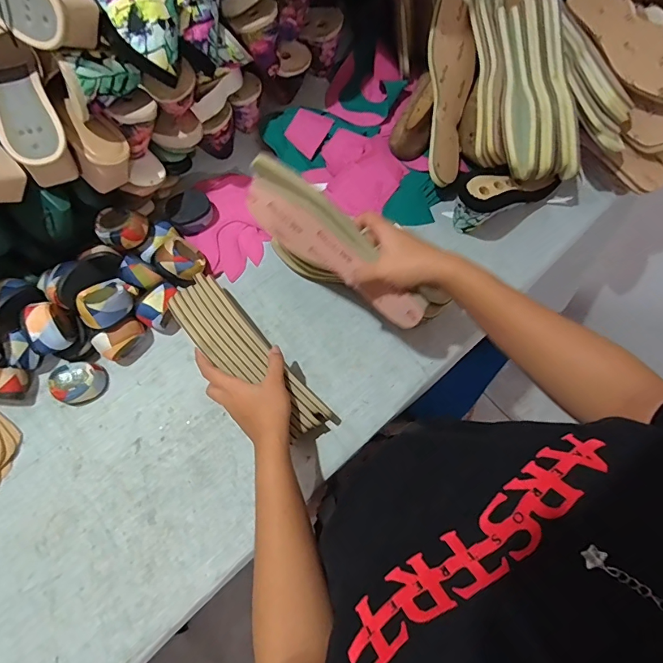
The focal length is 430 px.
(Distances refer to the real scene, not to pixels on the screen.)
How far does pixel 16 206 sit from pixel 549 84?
686mm

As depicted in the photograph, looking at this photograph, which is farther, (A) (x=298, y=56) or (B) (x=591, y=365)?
(A) (x=298, y=56)

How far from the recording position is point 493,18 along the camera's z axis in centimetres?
57.0

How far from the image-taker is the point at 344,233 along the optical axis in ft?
1.40

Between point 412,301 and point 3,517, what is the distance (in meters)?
0.56

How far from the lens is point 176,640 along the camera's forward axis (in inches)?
46.00

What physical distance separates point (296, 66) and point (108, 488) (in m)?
0.62

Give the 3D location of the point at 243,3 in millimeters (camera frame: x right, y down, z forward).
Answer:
(-103, -383, 496)

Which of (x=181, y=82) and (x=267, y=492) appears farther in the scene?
(x=181, y=82)

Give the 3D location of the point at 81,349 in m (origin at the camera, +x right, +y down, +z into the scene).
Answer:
(-0.323, 0.023, 0.551)

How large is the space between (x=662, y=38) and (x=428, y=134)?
11.90 inches

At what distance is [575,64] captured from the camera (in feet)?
1.83

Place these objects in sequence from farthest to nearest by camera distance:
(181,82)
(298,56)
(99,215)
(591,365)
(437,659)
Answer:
(298,56) → (99,215) → (181,82) → (591,365) → (437,659)

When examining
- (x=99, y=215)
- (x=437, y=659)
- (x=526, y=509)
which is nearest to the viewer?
(x=437, y=659)

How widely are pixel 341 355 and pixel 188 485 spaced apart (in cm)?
25.6

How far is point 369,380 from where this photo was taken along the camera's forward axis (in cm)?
57.2

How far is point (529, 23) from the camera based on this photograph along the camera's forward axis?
567mm

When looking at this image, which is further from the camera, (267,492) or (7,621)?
(7,621)

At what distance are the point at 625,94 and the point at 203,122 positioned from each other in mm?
550

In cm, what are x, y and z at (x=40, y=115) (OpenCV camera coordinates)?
(-29.6, -22.0, 43.3)

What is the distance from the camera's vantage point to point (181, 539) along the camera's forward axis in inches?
20.37

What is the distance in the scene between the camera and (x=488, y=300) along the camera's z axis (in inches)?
15.47

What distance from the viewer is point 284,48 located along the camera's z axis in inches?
24.40
